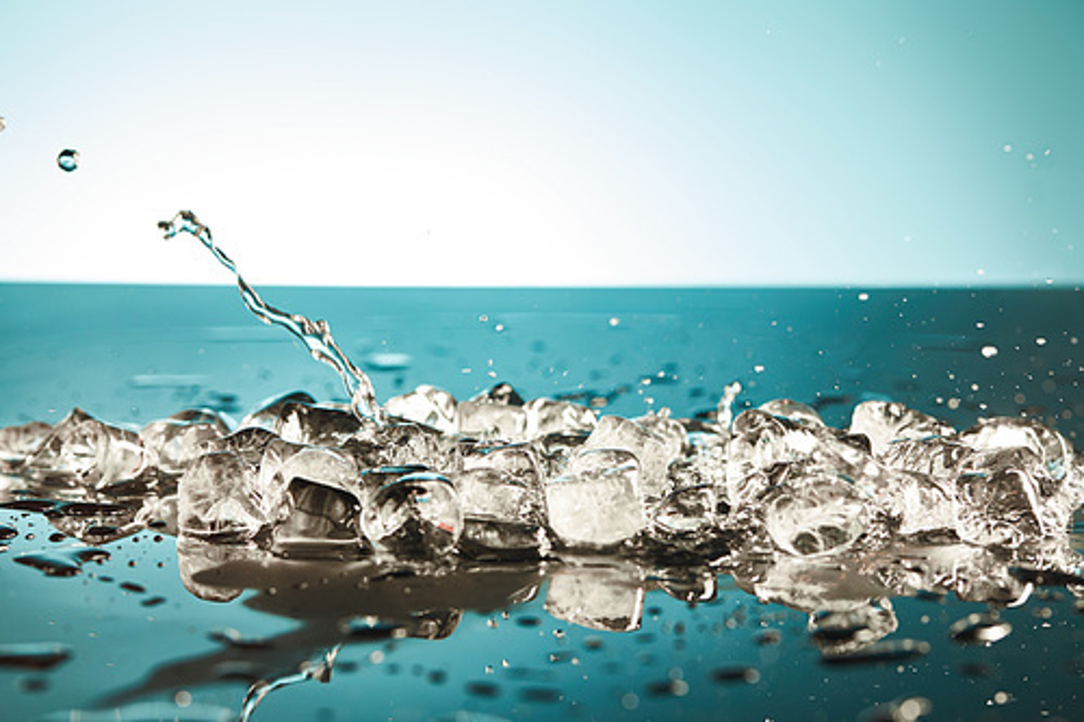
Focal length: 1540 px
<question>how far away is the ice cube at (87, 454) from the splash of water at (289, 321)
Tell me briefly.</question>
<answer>My estimate is 0.08 m.</answer>
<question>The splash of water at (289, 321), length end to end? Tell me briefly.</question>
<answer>0.08 m, roughly.</answer>
